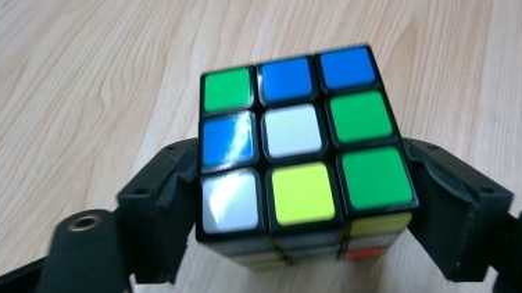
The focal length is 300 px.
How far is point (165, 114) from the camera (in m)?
0.166
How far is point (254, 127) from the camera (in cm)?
8.6
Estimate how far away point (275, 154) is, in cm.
8.2
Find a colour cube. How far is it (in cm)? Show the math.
Pixel: (308, 197)
Endpoints: (200, 180), (401, 145)
Apparent size = √((401 - 200)² + (180 - 145)²) = 204 px
Real size ≈ 5.4 cm
Depth = focal length × real size / apparent size = 300 × 5.4 / 204 = 7.9 cm
